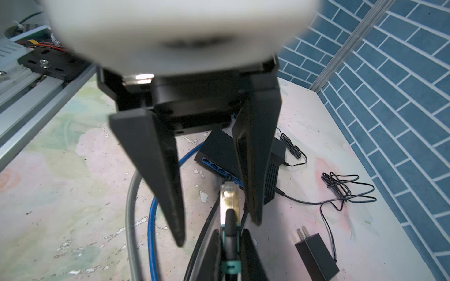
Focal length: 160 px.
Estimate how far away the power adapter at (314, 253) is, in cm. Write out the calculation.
Physical size ~ 4.0 cm
Edges: (302, 260), (326, 248)
Size in pixels = sqrt((326 - 302)**2 + (260 - 248)**2) = 27 px
Depth = focal length * physical size / size in pixels = 160 * 4.0 / 27 = 23.7 cm
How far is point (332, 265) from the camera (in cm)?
22.5
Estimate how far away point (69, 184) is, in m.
0.190
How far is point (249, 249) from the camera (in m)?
0.074
